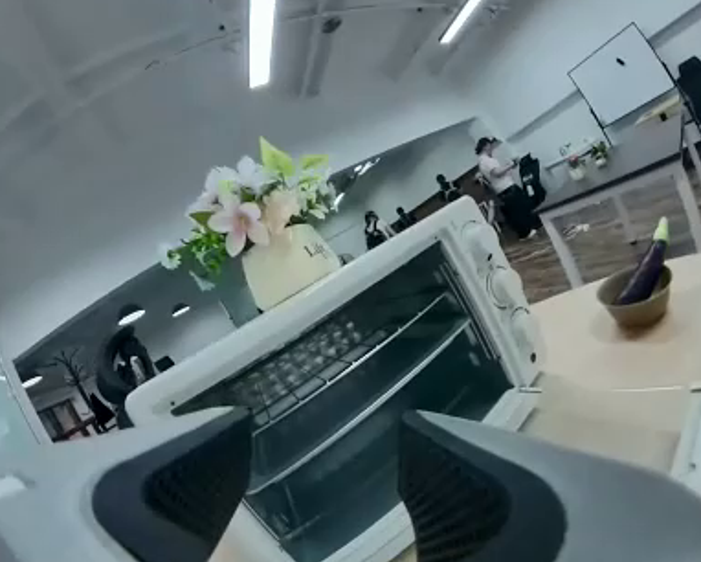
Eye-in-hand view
In terms of distance from the camera, does the spot at pixel column 90, row 303 exceed the spot at pixel column 553, row 423? Yes or no?
Answer: yes
What distance is the spot at pixel column 186, row 65 from the camera at?
Answer: 209.9 centimeters
Determine the distance from the spot at pixel column 573, row 355 to the spot at pixel column 303, row 166.
Answer: 44.9 centimeters
